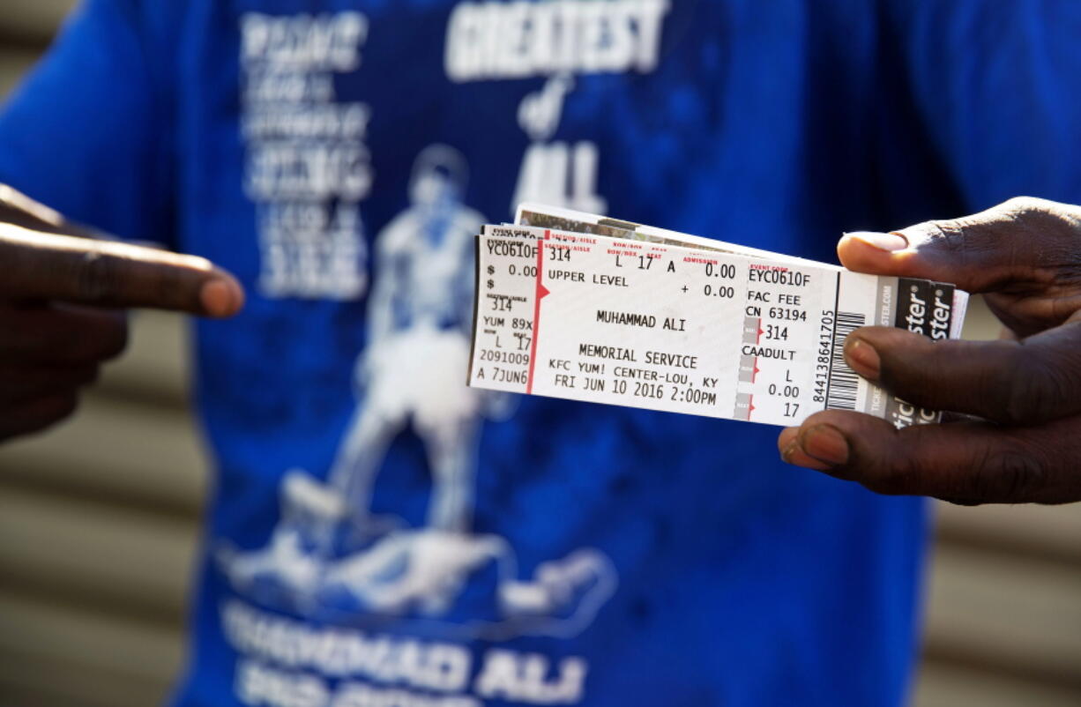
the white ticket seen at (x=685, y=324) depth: 0.487 meters
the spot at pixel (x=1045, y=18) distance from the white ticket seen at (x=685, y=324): 0.209 meters
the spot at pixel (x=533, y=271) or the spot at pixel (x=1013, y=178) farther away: the spot at pixel (x=1013, y=178)
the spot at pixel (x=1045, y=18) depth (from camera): 0.595 meters
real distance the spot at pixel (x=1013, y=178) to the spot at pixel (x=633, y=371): 0.171 meters
